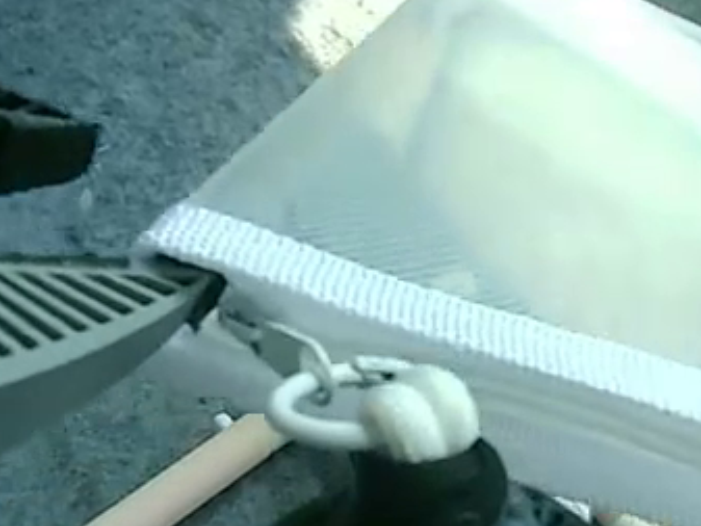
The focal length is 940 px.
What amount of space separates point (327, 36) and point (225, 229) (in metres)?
0.188

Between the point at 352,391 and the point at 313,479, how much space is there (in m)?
0.126

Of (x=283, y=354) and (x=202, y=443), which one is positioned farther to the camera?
(x=202, y=443)

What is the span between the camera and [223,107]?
0.989ft

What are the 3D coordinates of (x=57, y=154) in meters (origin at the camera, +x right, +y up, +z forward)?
(-0.045, 0.017, 0.157)

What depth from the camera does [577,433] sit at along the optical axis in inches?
5.34

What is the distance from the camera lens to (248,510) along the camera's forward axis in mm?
236

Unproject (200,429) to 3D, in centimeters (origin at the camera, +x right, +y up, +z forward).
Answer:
(-3.8, -4.3, 24.8)

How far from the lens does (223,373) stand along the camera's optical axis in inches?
5.98

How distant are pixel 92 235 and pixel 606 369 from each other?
183 millimetres

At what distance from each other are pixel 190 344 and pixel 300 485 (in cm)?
10.0

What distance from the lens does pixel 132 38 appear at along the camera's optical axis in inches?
12.45

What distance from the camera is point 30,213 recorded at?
0.282 meters

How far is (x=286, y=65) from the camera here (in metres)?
0.310

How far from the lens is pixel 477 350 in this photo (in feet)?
0.424

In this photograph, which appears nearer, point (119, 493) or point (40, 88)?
point (119, 493)

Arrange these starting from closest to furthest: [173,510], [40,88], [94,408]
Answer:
1. [173,510]
2. [94,408]
3. [40,88]

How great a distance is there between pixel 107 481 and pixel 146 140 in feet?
0.345

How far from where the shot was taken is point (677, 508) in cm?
14.5

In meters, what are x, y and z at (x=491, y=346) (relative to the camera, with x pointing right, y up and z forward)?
(0.020, -0.012, 0.130)

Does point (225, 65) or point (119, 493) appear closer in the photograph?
point (119, 493)

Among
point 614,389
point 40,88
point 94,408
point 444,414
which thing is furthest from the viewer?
point 40,88
